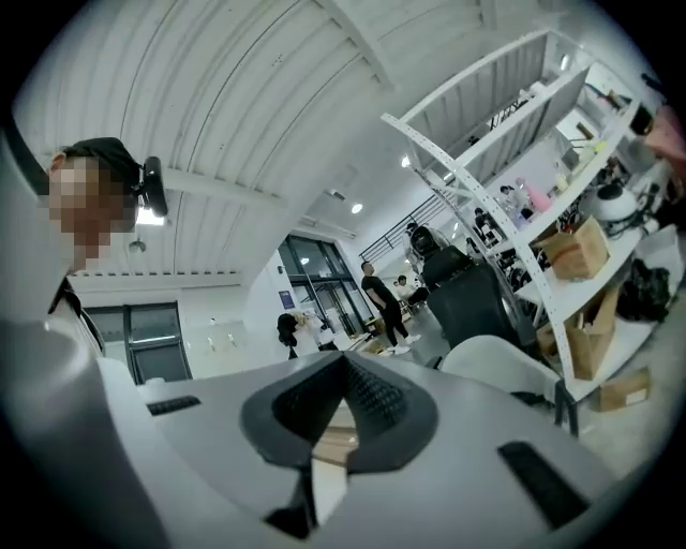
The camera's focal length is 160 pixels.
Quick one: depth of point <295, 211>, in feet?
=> 6.7 feet
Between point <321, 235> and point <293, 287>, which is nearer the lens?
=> point <293, 287>
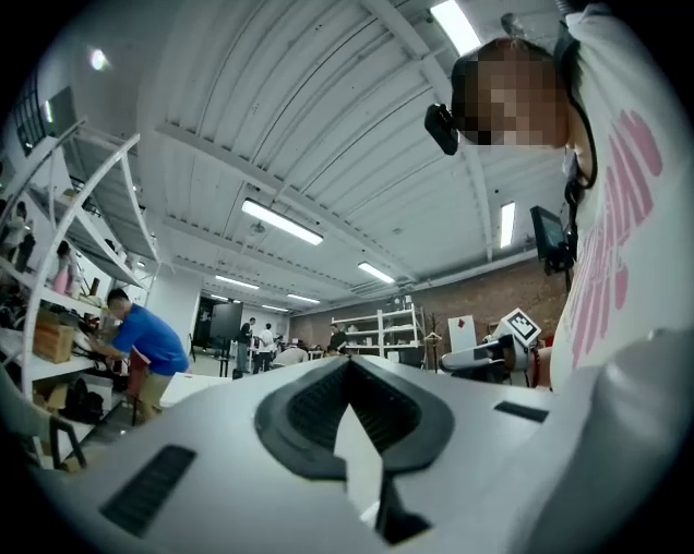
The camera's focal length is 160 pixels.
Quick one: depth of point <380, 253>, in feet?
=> 10.2 feet
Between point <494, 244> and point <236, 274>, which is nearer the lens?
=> point <494, 244>
